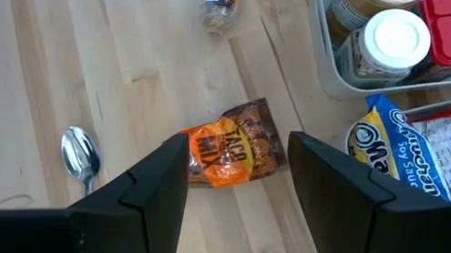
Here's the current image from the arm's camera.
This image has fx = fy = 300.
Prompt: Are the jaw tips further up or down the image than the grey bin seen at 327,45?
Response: The jaw tips are further down in the image.

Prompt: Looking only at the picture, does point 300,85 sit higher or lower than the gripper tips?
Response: Point 300,85 is higher in the picture.

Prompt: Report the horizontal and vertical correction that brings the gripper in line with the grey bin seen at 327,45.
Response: Correction is 8.1cm to the right and 1.1cm up.

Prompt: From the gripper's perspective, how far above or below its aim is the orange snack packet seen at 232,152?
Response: Shift 10.4cm down to line up.

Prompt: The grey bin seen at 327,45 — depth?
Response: Looks like 24.4cm.

